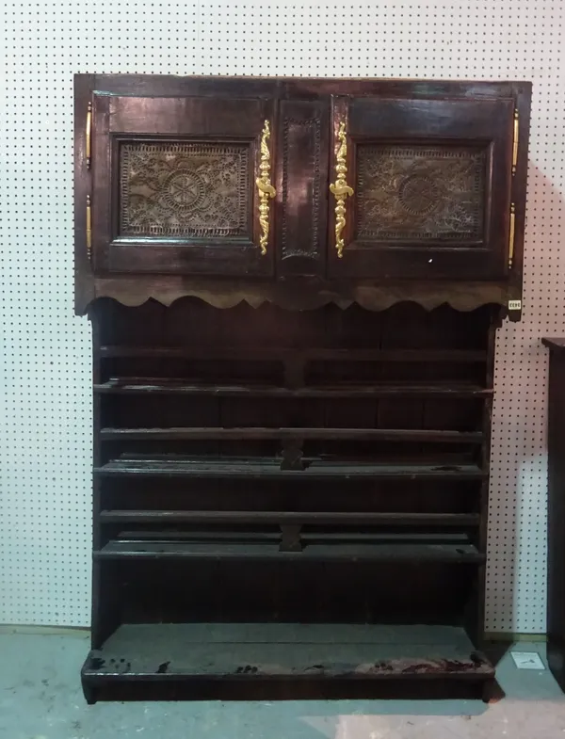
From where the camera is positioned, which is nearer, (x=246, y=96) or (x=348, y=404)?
(x=246, y=96)

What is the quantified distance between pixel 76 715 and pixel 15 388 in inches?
39.3

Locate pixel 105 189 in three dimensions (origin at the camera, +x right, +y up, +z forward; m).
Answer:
(-0.45, 0.46, 1.73)

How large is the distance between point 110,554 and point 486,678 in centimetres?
116

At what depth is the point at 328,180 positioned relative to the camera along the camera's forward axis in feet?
5.71

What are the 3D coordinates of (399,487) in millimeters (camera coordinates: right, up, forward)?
(378, -379, 2162)

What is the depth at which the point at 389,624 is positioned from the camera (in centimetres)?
220

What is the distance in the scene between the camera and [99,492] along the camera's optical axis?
2.00 metres

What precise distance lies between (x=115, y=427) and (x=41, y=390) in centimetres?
30

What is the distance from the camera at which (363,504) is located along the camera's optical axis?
7.12 feet

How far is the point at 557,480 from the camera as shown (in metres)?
2.09

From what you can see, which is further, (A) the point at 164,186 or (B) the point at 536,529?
(B) the point at 536,529

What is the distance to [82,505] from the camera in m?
2.21

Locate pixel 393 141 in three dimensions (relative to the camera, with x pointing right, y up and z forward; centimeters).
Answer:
(29, 59, 174)

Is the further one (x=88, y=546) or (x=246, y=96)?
(x=88, y=546)

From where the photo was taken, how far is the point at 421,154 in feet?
5.76

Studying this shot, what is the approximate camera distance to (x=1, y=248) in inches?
82.9

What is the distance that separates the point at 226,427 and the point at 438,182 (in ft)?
3.09

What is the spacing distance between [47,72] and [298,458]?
55.1 inches

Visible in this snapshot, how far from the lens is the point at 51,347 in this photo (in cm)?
215

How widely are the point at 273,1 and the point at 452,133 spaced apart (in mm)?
740
